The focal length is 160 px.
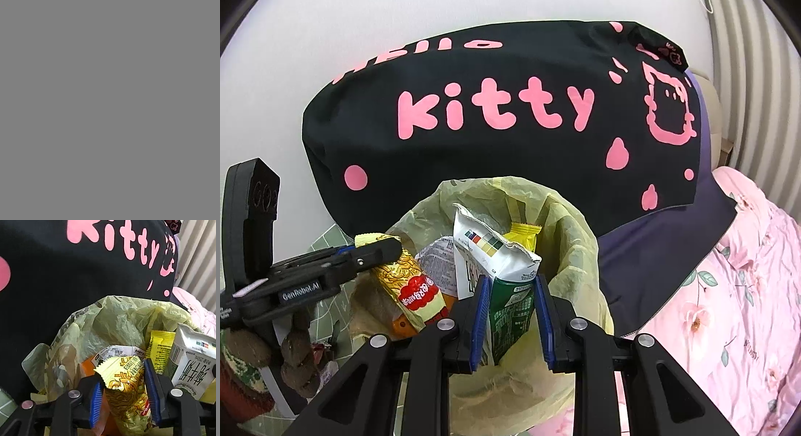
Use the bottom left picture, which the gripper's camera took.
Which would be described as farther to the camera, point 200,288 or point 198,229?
point 200,288

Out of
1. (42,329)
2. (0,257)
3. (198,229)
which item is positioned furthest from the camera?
(198,229)

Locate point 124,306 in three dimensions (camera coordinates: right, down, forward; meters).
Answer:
(0.020, -0.027, 0.190)

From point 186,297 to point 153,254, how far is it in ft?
3.24

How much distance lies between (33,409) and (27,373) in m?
0.12

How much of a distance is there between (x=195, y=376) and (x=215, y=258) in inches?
71.67

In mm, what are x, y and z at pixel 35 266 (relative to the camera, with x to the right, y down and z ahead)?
(-69, -57, 128)

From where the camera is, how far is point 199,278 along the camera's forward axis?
1.55 m

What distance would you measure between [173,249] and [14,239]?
744mm

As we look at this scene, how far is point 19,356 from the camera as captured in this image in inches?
6.17

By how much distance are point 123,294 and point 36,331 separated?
15.3 cm

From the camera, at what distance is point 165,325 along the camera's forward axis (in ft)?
0.70

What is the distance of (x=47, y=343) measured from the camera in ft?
0.59

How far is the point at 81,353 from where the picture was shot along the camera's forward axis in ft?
0.58

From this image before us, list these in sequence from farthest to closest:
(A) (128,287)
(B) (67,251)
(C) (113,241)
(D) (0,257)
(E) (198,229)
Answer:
1. (E) (198,229)
2. (A) (128,287)
3. (C) (113,241)
4. (B) (67,251)
5. (D) (0,257)

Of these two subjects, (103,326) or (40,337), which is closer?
(40,337)

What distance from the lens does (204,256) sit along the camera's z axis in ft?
4.56

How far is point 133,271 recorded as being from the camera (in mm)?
256

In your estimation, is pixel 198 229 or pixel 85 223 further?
pixel 198 229

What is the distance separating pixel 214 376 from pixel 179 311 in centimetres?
10.2

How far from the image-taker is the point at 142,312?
0.20m

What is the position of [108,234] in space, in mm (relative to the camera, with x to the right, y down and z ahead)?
(-2, -124, 181)

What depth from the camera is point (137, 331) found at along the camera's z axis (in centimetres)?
21.6
